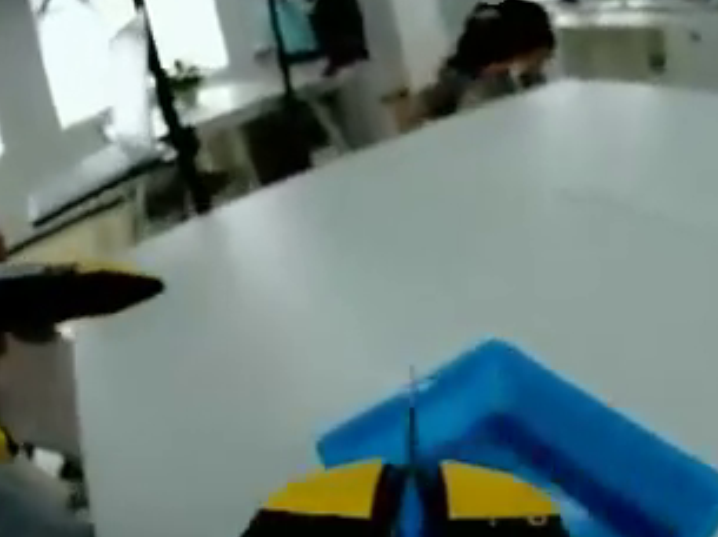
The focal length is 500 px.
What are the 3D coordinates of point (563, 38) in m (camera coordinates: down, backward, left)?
(-1.529, -2.885, -1.362)

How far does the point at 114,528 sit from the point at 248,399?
14.8 cm

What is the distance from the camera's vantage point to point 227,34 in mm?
3729

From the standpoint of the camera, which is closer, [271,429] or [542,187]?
[271,429]

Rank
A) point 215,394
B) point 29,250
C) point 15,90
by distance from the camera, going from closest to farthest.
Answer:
point 215,394, point 15,90, point 29,250

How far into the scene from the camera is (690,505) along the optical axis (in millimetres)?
168

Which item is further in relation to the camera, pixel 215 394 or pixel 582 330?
pixel 215 394

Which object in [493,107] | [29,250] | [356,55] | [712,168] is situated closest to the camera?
[712,168]

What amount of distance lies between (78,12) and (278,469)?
13.686ft

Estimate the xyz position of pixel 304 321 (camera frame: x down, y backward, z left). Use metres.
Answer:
(0.049, -0.451, 0.049)

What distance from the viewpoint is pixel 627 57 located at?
2.730 meters

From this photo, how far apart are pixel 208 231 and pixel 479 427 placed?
54.3 cm

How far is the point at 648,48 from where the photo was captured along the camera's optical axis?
259.4 centimetres

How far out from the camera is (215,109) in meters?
2.184

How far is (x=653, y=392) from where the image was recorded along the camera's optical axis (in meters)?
0.271

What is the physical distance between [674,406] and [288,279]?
1.284 ft

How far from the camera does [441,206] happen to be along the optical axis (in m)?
0.605

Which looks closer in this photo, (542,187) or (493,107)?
(542,187)

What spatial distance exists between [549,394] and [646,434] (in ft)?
0.211

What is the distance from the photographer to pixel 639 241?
424 millimetres

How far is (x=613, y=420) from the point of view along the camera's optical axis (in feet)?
0.682

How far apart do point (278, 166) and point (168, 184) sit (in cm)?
70.2

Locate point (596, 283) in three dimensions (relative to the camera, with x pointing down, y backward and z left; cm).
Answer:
(1.6, -38.9, -20.0)
